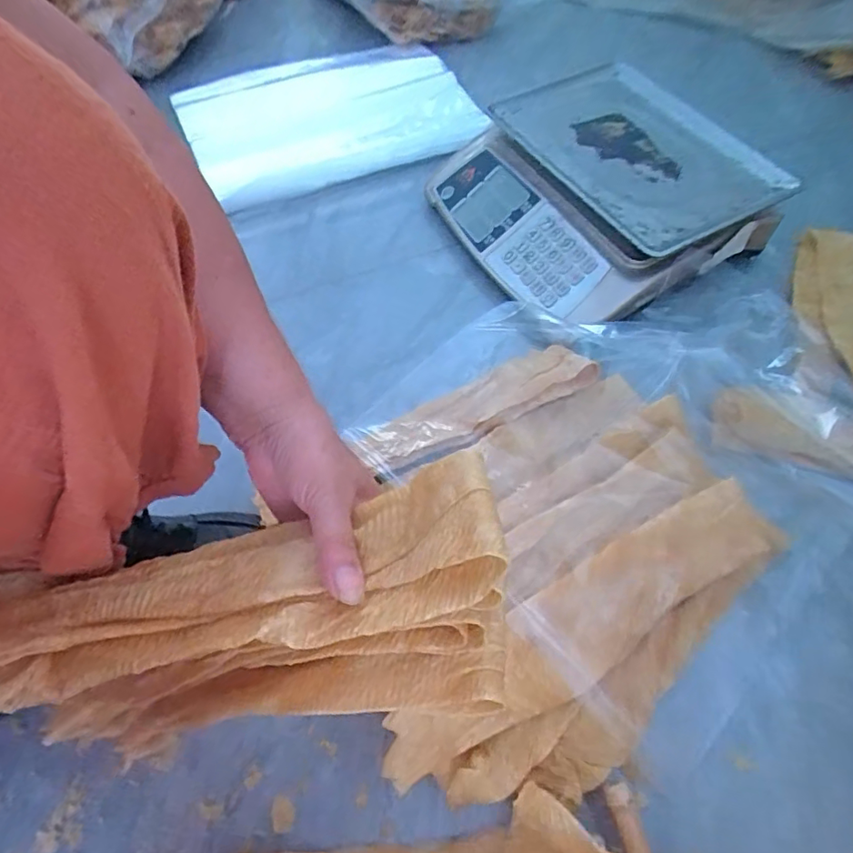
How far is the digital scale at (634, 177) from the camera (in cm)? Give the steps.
Edges: (491, 106), (724, 262)
Physical size ≈ 37.1 cm
Apparent size = √((724 - 491)² + (262 - 106)²) = 280 px
Focal length ≈ 530 px
Distance = focal length × physical size / apparent size = 530 × 37.1 / 280 = 70.2 cm
